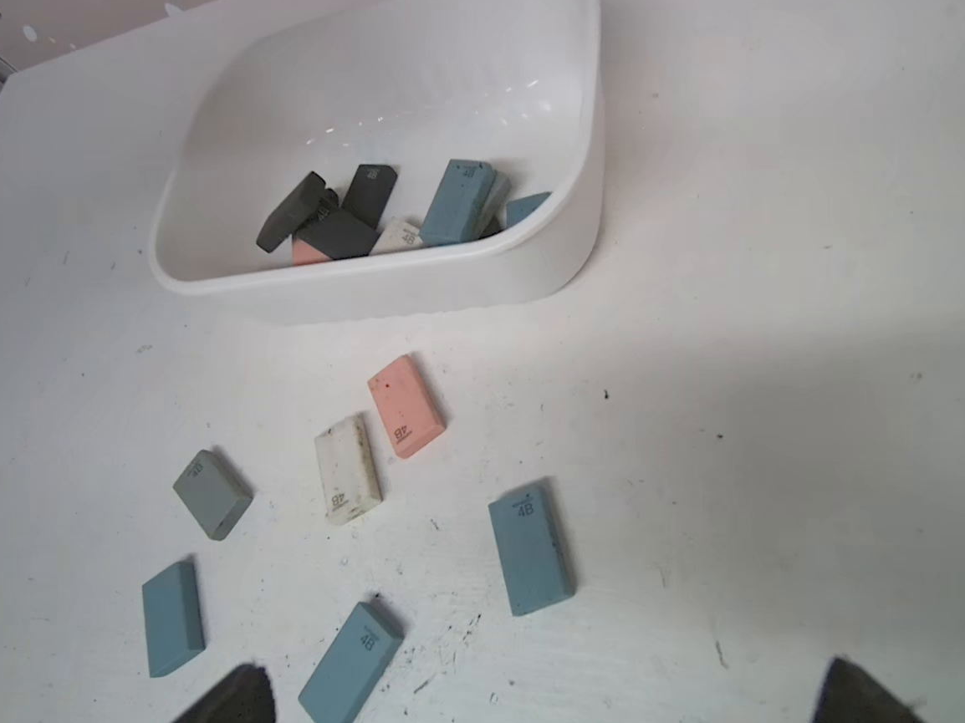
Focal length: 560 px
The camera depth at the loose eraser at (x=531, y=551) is 23.2 cm.
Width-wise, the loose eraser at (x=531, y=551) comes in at 2.8 cm.
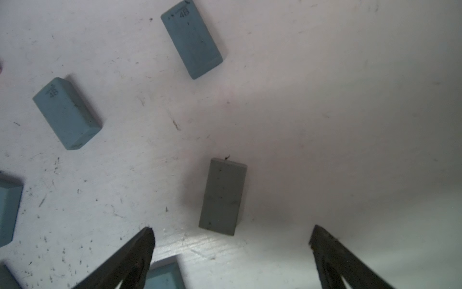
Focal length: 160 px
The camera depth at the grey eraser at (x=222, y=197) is 11.0 cm.
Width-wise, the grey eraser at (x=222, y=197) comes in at 2.6 cm.
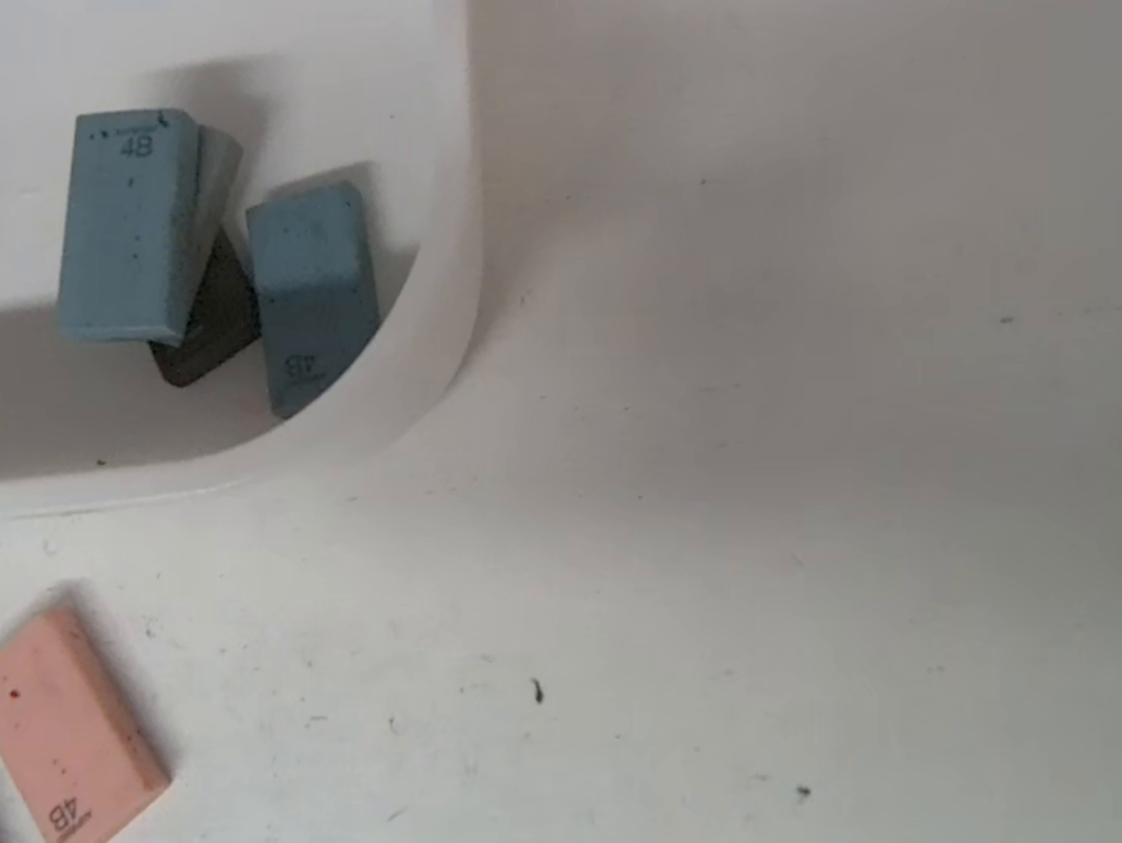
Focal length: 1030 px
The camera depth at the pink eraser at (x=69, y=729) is 21.6 cm.
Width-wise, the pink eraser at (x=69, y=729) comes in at 2.9 cm.
